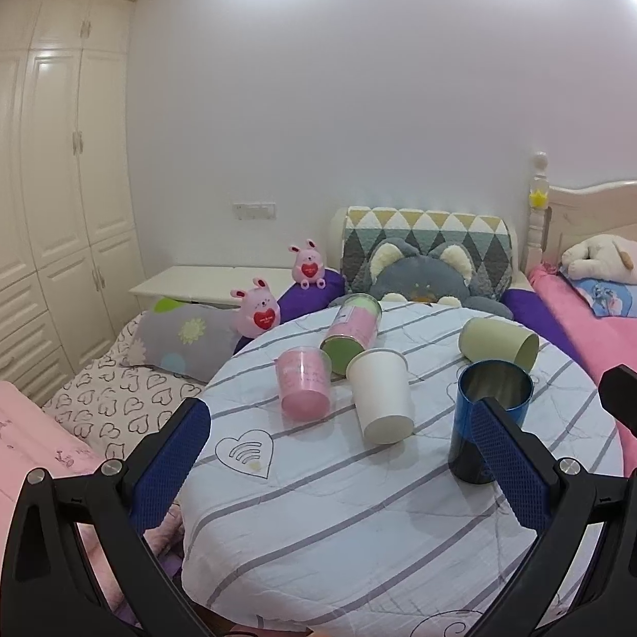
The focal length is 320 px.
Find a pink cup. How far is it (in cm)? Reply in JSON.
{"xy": [303, 370], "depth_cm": 34.9}
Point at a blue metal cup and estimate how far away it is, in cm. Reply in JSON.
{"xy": [499, 379], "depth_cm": 25.3}
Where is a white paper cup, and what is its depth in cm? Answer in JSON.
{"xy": [377, 372], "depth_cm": 32.9}
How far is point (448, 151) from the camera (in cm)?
113.0
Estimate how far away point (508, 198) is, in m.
1.139
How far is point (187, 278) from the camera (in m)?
1.548
